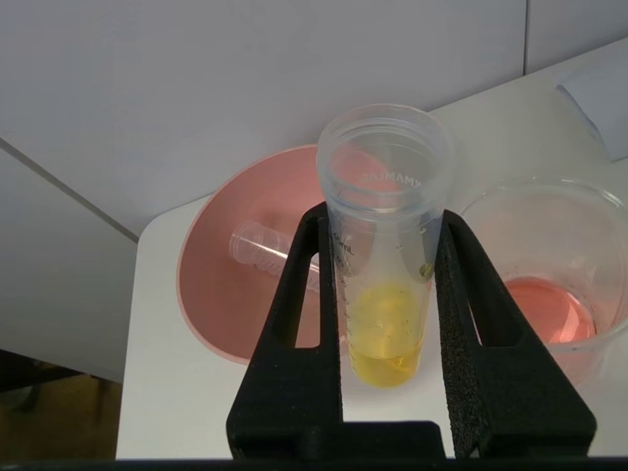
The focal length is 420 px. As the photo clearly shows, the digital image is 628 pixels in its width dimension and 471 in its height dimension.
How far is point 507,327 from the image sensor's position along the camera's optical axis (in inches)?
3.21

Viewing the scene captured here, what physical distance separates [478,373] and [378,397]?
0.213 m

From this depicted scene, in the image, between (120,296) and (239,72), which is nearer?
(239,72)

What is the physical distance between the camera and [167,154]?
1.197 feet

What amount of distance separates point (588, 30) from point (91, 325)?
708mm

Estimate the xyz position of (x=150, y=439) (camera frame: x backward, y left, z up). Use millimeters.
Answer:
(-313, 117, -147)

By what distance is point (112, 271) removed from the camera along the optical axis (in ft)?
1.656

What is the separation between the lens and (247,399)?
0.235ft

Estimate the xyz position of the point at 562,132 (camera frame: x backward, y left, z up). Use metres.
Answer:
(-0.309, -0.193, 0.080)

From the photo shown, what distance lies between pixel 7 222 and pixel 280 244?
0.283 m

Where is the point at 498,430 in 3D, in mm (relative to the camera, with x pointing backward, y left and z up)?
(-62, -28, -30)

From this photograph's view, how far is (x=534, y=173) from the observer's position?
11.86 inches

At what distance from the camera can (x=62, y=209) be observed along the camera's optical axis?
0.399 m

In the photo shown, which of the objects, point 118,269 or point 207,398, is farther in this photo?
point 118,269

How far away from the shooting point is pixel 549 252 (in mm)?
225

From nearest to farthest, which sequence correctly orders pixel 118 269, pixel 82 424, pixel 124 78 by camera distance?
pixel 124 78
pixel 118 269
pixel 82 424

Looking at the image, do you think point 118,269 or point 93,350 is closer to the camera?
point 118,269

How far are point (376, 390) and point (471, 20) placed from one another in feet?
0.908

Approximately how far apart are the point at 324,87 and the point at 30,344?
0.660 metres

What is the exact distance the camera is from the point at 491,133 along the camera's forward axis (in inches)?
13.14

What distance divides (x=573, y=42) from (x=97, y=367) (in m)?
0.911

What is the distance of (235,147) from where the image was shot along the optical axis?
371mm

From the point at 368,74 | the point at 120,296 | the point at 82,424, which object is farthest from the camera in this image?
the point at 82,424
